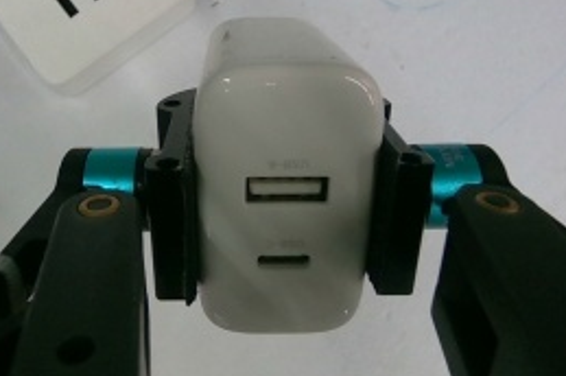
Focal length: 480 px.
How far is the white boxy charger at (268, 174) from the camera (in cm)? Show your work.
True size ≈ 3.1 cm
Endpoints: (199, 174), (372, 174)
Apparent size = 372 - 199 = 173 px
Depth = focal length × true size / apparent size = 480 × 3.1 / 173 = 8.6 cm
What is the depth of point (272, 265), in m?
0.09
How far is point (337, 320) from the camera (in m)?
0.10
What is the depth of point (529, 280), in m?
0.06
